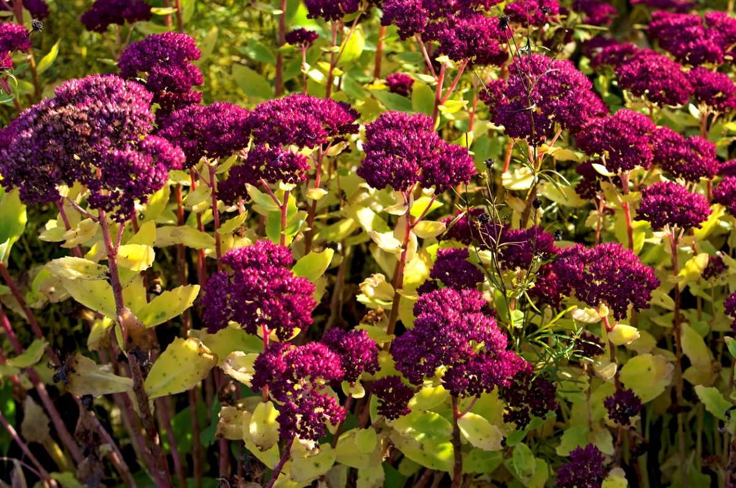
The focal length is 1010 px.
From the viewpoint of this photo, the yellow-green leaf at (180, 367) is 940mm away.
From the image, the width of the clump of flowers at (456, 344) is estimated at 93mm.
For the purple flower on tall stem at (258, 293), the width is 89mm.
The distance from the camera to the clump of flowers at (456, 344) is 836mm.
